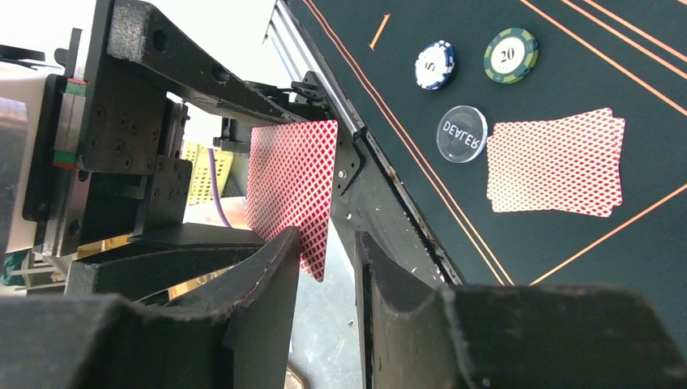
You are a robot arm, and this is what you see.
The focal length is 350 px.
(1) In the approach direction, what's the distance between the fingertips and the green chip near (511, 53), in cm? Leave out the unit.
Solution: 16.9
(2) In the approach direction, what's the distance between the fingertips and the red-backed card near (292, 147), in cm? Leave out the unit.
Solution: 4.1
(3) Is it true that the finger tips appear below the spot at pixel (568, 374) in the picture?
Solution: no
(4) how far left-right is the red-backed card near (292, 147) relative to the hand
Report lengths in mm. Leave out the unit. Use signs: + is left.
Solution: 17
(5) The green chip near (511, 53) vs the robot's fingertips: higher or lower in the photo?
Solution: higher
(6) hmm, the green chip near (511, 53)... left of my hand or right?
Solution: right
